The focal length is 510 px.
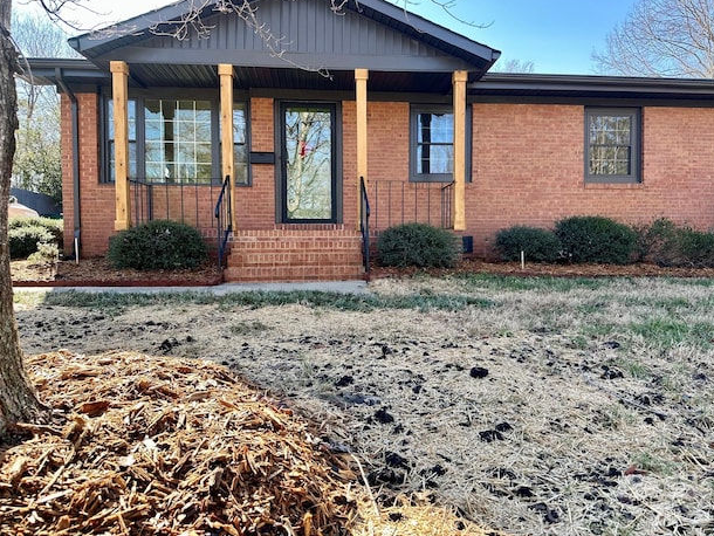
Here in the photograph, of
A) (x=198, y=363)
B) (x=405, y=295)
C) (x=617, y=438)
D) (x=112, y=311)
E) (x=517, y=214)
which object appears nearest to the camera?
(x=617, y=438)

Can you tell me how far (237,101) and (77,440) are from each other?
28.6ft

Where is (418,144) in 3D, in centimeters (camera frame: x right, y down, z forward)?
(119, -240, 983)

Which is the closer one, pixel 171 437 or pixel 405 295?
pixel 171 437

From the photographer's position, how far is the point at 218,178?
959 cm

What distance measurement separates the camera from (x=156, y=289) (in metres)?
6.55

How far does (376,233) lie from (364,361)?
642 centimetres

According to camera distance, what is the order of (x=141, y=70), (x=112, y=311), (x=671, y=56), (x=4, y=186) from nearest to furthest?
(x=4, y=186), (x=112, y=311), (x=141, y=70), (x=671, y=56)

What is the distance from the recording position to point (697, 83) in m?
9.54

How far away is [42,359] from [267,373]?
3.57 feet

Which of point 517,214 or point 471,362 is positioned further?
point 517,214

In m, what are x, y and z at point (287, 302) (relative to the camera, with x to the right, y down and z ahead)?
(-0.72, 0.36, 5.30)

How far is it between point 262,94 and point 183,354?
7.20m

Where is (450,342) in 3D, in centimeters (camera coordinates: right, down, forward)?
(66, 53, 362)

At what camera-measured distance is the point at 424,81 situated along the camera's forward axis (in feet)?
29.2

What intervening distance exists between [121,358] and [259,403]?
2.52 feet

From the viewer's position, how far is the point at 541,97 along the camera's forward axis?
989 centimetres

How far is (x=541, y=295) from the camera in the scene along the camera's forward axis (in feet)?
18.8

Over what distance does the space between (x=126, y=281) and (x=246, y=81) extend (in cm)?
418

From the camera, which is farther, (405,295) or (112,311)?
(405,295)

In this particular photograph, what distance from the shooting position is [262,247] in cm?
788

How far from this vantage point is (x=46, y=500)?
1.37 metres

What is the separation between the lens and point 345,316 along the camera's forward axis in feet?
15.0
